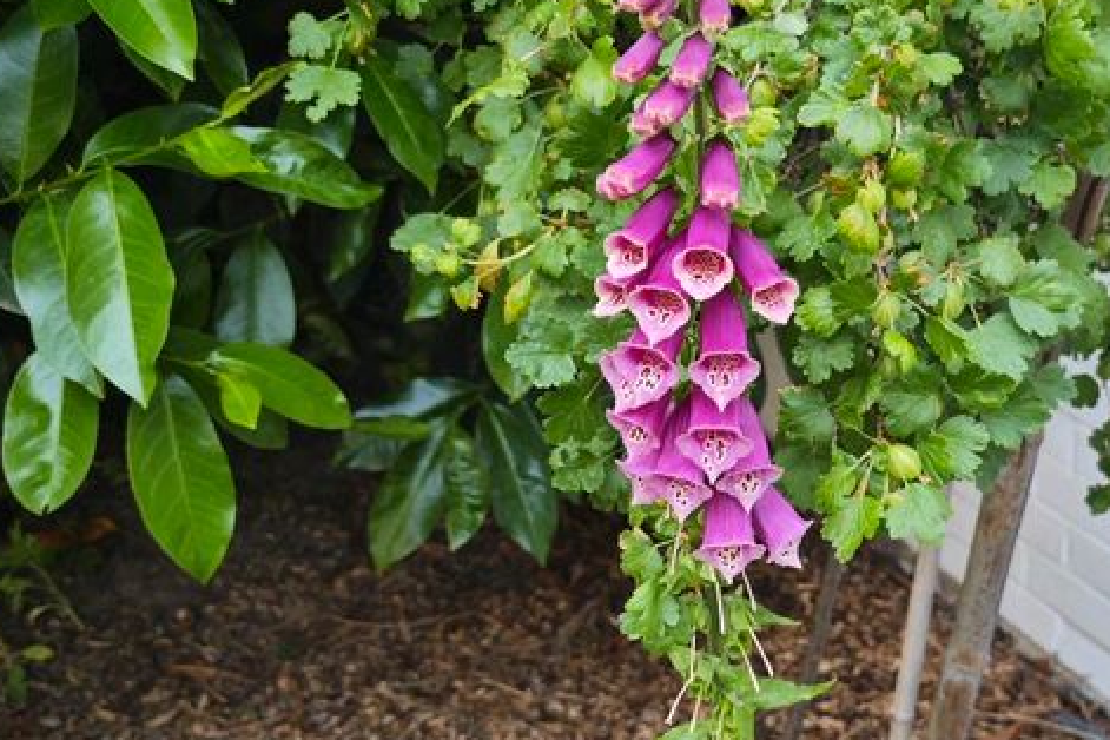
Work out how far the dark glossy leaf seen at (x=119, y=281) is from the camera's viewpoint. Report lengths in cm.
141.8 centimeters.
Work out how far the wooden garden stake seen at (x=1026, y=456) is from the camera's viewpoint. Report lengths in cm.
165.4 centimeters.
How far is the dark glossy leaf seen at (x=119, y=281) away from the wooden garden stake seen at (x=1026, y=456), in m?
0.682 meters.
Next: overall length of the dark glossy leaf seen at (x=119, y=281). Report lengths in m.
0.152 meters.
